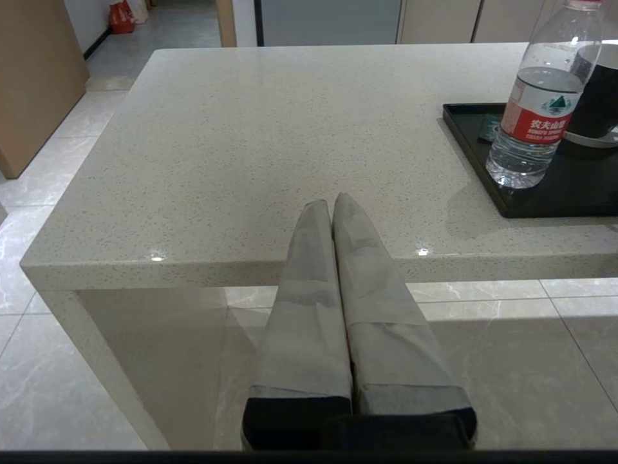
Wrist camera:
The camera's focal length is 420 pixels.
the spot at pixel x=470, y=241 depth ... 44 cm.
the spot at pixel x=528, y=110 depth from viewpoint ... 44 cm.
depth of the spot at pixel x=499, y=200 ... 47 cm.
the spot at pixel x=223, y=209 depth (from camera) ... 46 cm.
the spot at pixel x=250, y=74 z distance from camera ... 76 cm.
